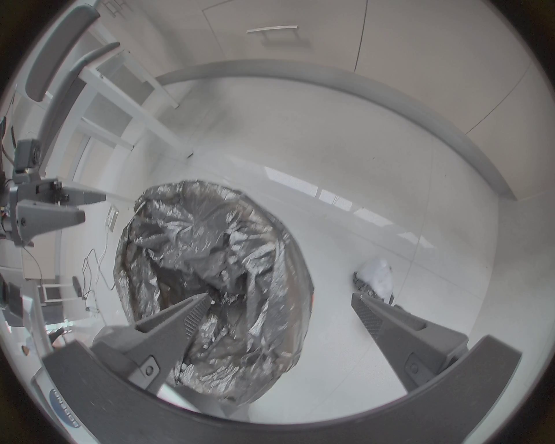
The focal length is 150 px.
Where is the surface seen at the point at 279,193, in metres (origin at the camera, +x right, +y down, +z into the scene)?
(0.005, -0.073, 0.376)

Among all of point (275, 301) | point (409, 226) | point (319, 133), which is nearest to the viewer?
point (275, 301)

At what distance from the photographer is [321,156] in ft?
1.223

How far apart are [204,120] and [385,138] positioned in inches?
24.55

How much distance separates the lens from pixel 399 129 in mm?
346

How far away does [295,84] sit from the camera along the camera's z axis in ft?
1.400

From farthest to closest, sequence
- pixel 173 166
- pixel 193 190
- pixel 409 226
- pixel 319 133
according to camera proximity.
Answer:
pixel 173 166, pixel 319 133, pixel 409 226, pixel 193 190

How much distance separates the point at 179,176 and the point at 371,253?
0.617 meters

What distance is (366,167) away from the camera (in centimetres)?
34.9

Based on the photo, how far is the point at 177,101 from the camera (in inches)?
20.91

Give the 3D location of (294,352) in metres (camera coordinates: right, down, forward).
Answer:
(0.013, 0.101, 0.094)

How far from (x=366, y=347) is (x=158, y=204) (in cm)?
51.9

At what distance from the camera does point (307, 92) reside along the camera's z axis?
0.412m

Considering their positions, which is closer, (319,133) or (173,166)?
(319,133)

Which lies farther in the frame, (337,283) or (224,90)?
(224,90)

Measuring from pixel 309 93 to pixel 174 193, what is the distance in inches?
21.44

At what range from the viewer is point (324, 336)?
1.005 feet

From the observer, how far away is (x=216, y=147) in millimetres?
432

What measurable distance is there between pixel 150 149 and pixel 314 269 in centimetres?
81.3

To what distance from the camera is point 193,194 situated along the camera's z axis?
0.417ft

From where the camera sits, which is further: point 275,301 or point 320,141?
point 320,141

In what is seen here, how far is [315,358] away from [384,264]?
0.297 metres

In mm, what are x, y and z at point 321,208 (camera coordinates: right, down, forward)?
(105, -33, 354)
